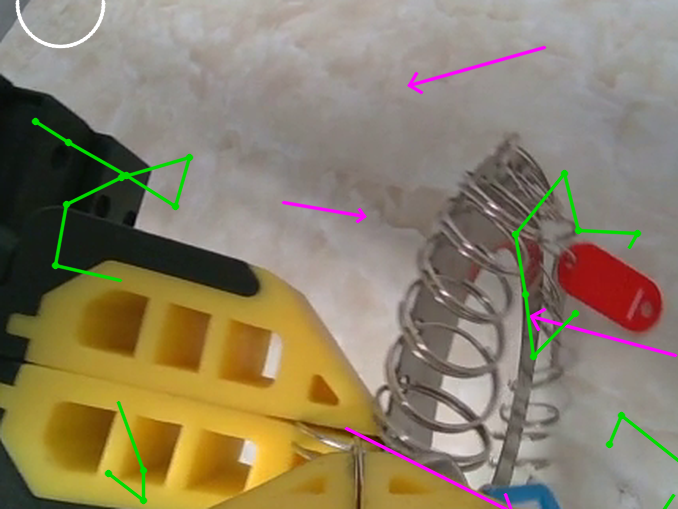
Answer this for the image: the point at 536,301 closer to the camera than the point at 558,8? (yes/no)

yes

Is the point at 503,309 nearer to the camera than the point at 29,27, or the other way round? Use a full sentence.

Looking at the point at 29,27 and the point at 503,309, what sits nearer the lens is the point at 503,309.

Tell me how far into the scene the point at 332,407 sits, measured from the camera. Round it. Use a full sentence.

Seen from the camera, the point at 332,407 lies at a depth of 11cm.

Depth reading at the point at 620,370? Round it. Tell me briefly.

The point at 620,370 is at a depth of 24cm.

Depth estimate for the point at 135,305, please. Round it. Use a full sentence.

From where the picture was taken, the point at 135,305 is about 11cm away.

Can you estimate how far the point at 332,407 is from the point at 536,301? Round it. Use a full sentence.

The estimated distance from the point at 332,407 to the point at 536,301 is 17cm.

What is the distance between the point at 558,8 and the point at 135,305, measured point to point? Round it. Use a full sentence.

From the point at 558,8 to the point at 135,305 it is 29cm.

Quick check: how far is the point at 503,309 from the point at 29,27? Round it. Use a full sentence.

The actual distance between the point at 503,309 and the point at 29,27 is close to 55cm.

